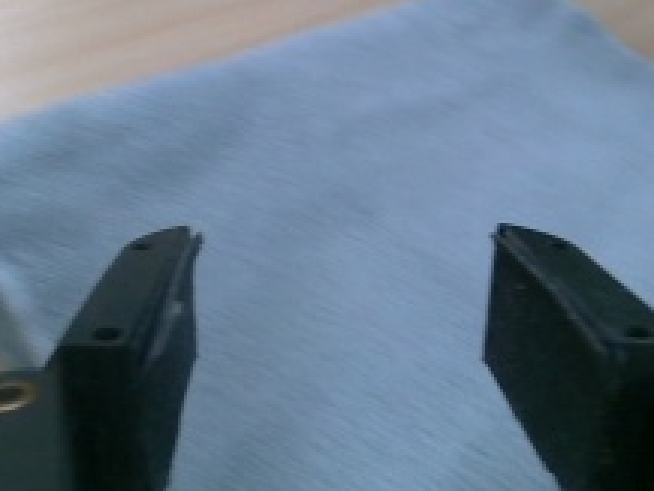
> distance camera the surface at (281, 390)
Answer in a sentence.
From where the picture was taken, the surface at (281, 390) is about 20.0 cm away.
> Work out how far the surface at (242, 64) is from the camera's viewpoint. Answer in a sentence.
The surface at (242, 64) lies at roughly 30.1 cm from the camera.
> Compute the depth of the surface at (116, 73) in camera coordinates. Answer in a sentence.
Relative to the camera, the surface at (116, 73) sits at a depth of 28.4 cm.
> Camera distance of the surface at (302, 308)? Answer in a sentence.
In camera coordinates, the surface at (302, 308) has a depth of 22.3 cm.
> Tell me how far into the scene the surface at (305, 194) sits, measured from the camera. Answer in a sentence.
Along the camera's viewing axis, the surface at (305, 194) is 26.2 cm out.
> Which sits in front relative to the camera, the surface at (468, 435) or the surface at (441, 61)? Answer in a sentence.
Of the surface at (468, 435) and the surface at (441, 61), the one in front from the camera's view is the surface at (468, 435).
